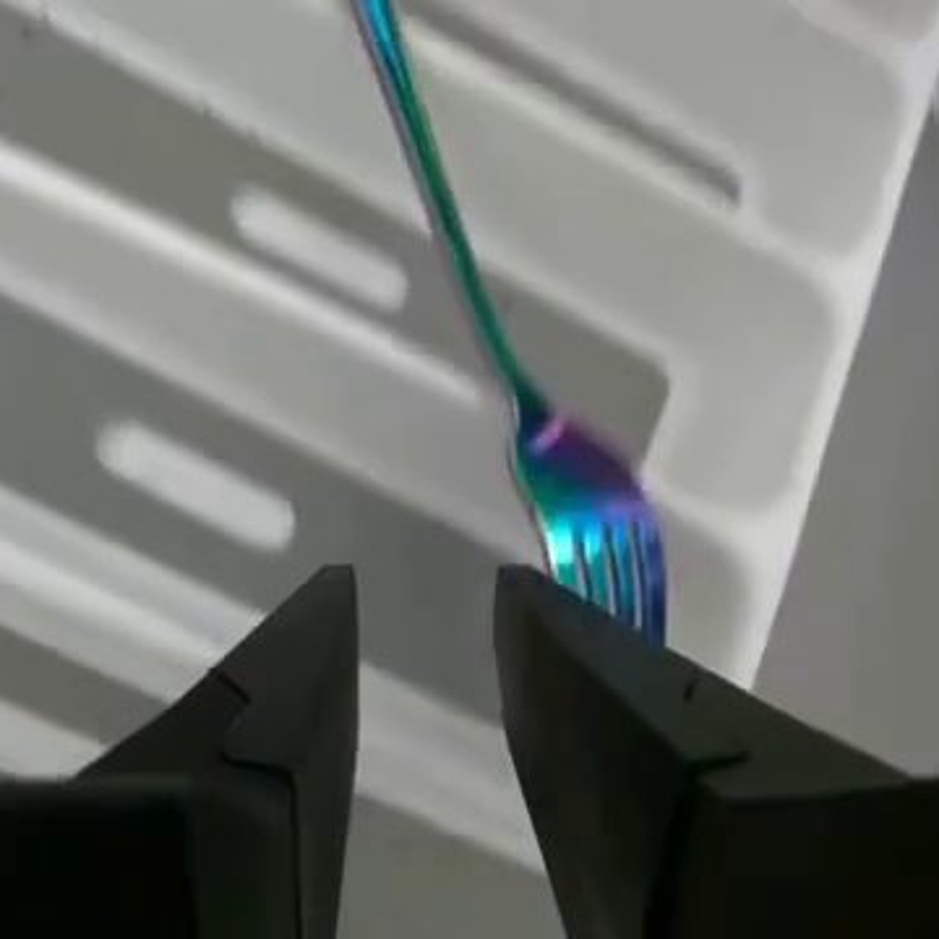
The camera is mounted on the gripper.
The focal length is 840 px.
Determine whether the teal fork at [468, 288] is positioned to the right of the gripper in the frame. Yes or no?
yes

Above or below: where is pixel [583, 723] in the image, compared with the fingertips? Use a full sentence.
In the image, pixel [583, 723] is below the fingertips.

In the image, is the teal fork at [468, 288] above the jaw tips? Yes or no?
Yes.

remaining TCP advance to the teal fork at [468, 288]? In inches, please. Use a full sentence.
The approach-axis offset between the TCP and the teal fork at [468, 288] is 4.6 inches.

